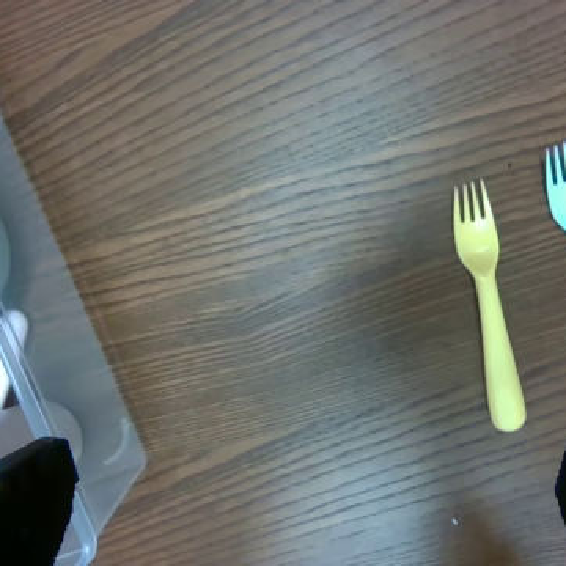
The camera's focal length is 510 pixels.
Question: If the yellow fork at column 475, row 233 gets towed away from the middle of the image, which side goes first, right or left?
Answer: right

Question: Turn this photo upside down. Is the yellow fork at column 475, row 233 then to the right or left of the gripper?
Answer: left

